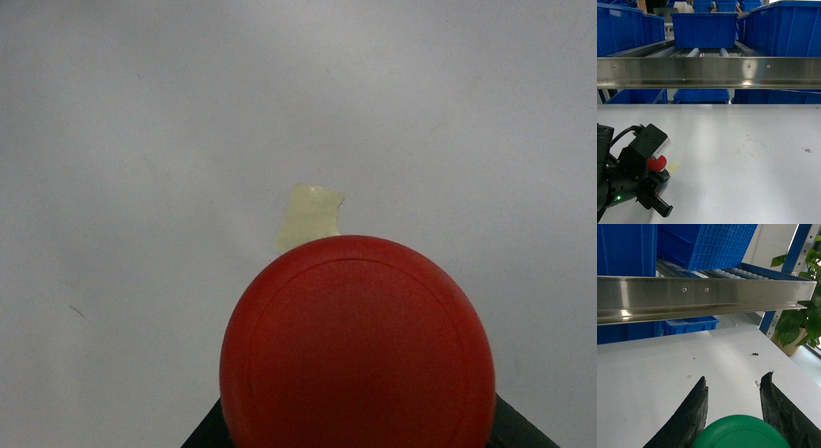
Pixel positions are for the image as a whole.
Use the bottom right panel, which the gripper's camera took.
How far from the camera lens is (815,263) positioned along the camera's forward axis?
1227 mm

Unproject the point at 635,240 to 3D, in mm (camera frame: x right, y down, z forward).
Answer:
(-139, -180, 357)

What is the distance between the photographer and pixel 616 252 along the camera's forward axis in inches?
13.94

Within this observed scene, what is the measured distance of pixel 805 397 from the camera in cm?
42.9

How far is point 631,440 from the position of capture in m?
0.296

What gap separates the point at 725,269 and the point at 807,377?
2.009 feet

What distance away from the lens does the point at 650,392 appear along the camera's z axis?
0.374 metres

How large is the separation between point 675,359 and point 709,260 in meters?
0.470

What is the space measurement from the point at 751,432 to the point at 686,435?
24 millimetres

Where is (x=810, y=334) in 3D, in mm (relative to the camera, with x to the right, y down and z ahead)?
(694, -8, 1243)

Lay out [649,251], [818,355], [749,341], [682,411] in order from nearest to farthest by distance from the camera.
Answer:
[682,411]
[649,251]
[749,341]
[818,355]

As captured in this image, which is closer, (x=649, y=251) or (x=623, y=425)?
(x=623, y=425)

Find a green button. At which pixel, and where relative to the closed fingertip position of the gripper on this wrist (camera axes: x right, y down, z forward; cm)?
(742, 433), offset (-0.2, 1.1, -3.5)

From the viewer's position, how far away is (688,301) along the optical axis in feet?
1.468

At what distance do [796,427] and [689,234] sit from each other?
686 millimetres

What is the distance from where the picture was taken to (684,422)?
0.065 metres

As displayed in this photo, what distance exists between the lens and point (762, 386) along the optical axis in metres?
0.090

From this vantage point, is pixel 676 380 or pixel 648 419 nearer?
pixel 648 419
